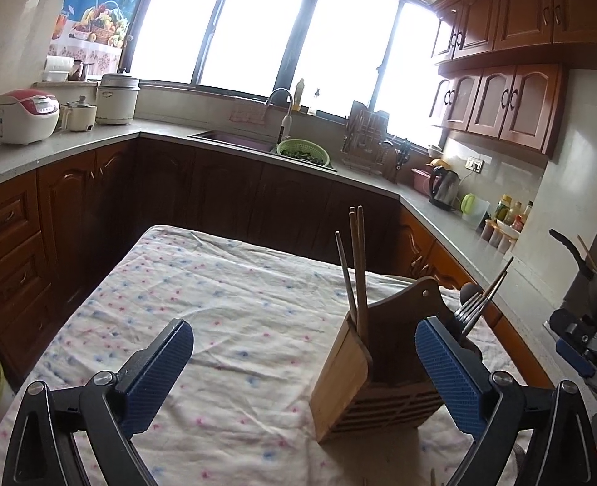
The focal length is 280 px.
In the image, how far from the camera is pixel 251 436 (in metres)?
0.236

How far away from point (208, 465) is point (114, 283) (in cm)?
30.4

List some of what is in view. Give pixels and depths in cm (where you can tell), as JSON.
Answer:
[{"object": "wooden utensil holder", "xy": [376, 378]}, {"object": "flowered tablecloth", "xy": [224, 305], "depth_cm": 40.6}, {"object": "fork", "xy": [473, 310], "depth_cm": 26.1}]

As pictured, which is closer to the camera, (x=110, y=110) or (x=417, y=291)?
(x=417, y=291)

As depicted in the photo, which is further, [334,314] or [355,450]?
[334,314]

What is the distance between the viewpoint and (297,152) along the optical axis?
1.596 meters

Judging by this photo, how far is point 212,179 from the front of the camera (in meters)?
1.360

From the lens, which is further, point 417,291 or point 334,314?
point 334,314

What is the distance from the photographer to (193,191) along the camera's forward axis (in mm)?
1385

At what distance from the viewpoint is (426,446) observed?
25.4cm

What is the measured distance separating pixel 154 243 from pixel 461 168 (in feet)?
6.336

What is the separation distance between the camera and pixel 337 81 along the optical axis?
1.818 metres

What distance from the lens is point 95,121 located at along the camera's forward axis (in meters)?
1.169

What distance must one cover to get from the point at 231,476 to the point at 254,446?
4.5 cm

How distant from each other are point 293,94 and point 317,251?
3.447 ft

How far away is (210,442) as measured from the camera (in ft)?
0.711

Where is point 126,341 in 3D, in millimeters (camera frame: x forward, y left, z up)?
(289, 216, -123)

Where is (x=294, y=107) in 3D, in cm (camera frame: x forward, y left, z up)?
(170.2, 2.9, 89.5)
